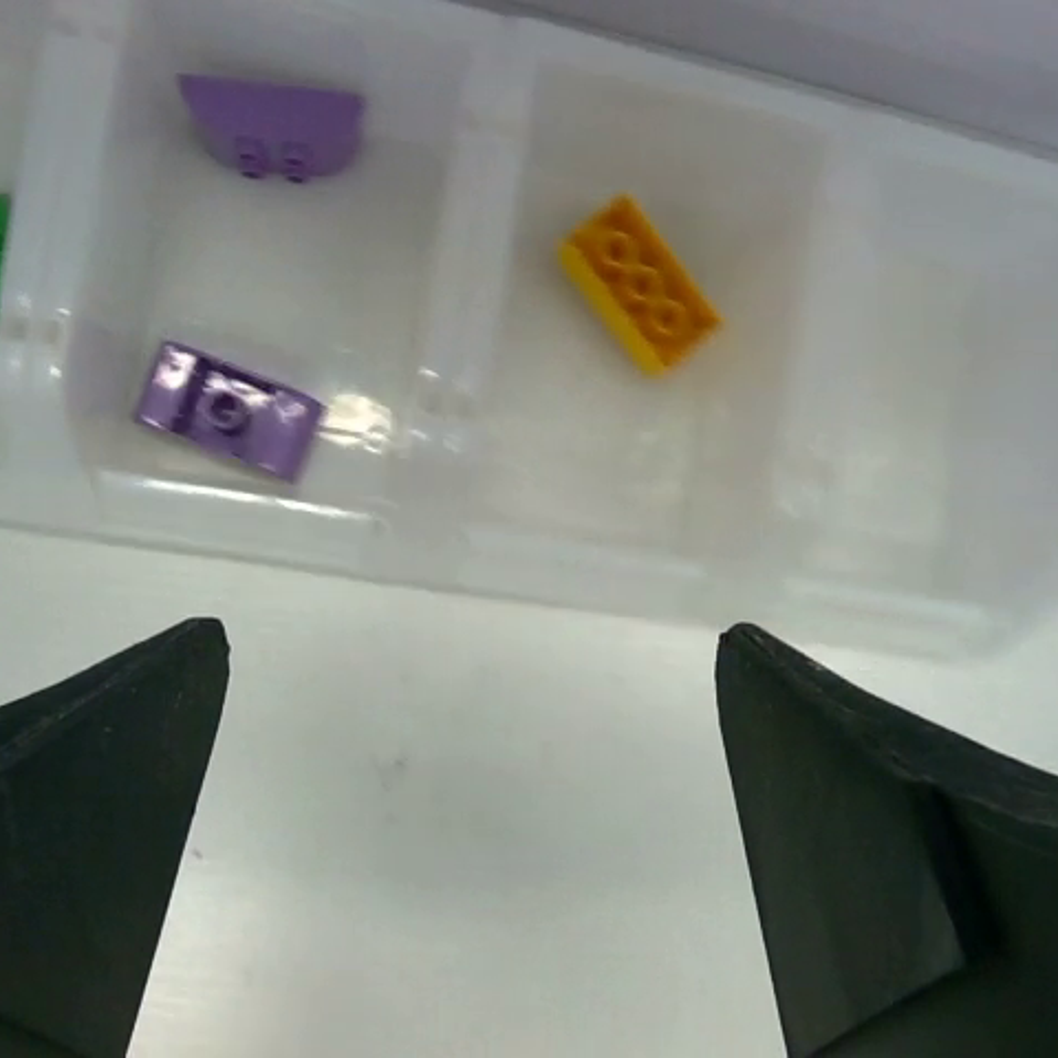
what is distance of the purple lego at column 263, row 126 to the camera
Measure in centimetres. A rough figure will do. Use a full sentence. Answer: From the viewpoint of this photo, the purple lego at column 263, row 126 is 30 centimetres away.
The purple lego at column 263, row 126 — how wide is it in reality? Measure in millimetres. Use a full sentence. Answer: The span of the purple lego at column 263, row 126 from edge to edge is 35 millimetres.
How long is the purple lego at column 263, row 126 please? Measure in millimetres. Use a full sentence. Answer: The span of the purple lego at column 263, row 126 along its longest direction is 56 millimetres.
